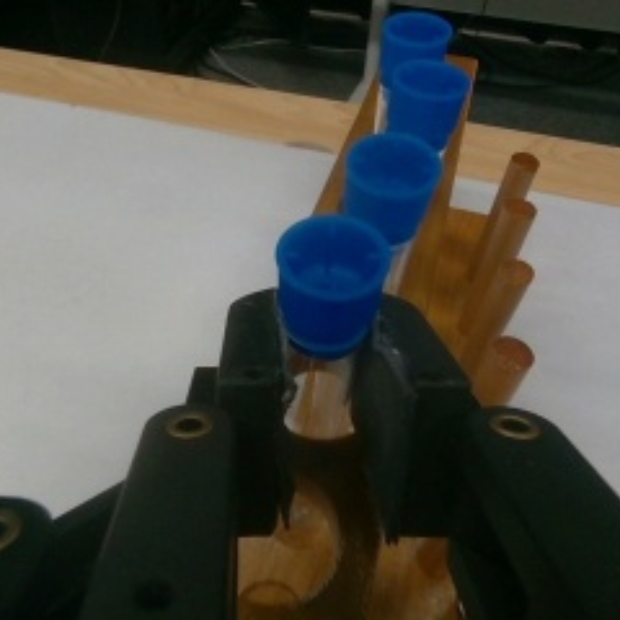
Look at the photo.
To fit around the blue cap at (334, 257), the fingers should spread 0.012 meters.
